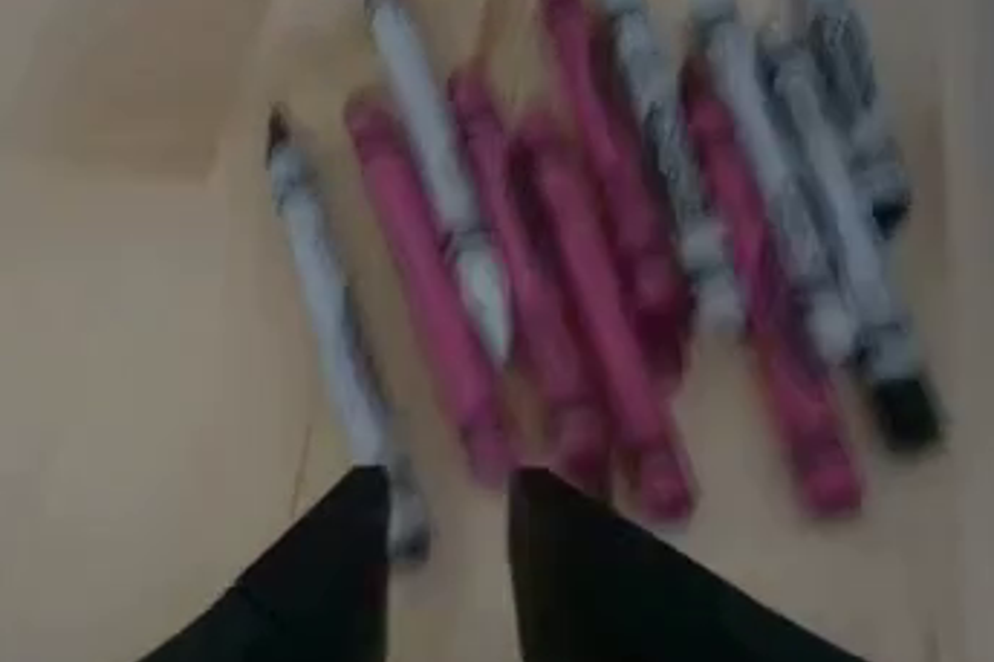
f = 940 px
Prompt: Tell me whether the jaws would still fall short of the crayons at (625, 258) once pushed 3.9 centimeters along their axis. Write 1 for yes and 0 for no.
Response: 1

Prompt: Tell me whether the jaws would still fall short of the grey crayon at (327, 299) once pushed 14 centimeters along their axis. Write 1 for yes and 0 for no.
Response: 0

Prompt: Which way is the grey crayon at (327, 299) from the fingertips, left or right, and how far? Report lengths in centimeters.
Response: Left: 1.8 centimeters.

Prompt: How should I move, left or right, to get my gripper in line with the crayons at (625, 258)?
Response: Right.

